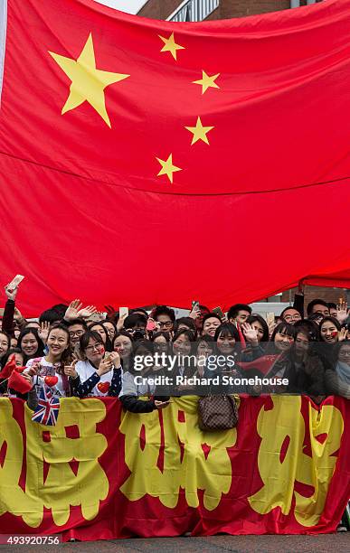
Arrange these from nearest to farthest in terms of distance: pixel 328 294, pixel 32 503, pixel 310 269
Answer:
1. pixel 32 503
2. pixel 310 269
3. pixel 328 294

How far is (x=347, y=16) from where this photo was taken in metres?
10.2

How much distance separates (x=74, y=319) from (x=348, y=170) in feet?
9.49

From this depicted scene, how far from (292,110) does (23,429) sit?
3.95 m

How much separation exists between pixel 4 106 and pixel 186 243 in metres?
1.96

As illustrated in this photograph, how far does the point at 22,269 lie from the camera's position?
895cm

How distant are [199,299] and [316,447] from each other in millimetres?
1768

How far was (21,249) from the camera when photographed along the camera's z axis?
8945 mm

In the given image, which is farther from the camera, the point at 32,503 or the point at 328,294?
the point at 328,294

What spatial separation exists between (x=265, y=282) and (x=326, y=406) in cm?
144

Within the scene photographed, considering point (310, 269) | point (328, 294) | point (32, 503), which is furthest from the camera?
point (328, 294)

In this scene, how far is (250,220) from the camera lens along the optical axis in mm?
9758

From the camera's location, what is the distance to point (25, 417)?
8.21 m

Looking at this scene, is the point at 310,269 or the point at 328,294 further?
the point at 328,294

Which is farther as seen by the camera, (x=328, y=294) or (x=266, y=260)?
(x=328, y=294)

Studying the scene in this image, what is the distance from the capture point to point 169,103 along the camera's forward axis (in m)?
9.81

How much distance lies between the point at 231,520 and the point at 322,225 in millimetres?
2895

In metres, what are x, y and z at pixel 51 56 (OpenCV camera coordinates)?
(-1.08, -1.91, 9.39)

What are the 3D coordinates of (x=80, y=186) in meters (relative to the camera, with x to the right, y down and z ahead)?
(-0.82, -0.77, 9.27)

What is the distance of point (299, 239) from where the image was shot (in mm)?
9758

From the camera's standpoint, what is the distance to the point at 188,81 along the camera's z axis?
9953mm

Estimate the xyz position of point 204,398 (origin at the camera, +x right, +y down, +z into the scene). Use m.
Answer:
(0.23, 0.96, 8.47)

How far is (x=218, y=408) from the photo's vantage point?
8469 mm
